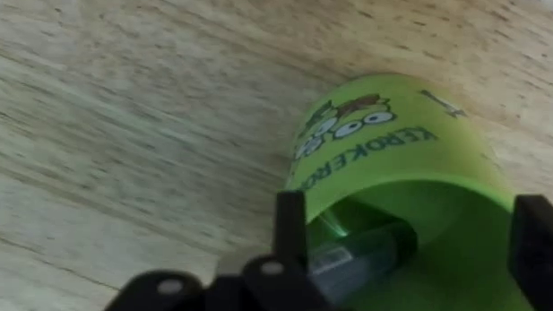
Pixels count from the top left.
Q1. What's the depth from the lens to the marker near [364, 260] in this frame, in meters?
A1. roughly 0.266 m

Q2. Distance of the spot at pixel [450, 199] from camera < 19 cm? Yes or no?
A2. no

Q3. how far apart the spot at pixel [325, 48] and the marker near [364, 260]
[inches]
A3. roughly 3.4 in

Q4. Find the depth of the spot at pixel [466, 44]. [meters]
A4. roughly 0.262 m

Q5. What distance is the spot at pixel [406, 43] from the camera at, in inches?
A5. roughly 10.4 in

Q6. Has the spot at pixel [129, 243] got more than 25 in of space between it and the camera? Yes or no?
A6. no

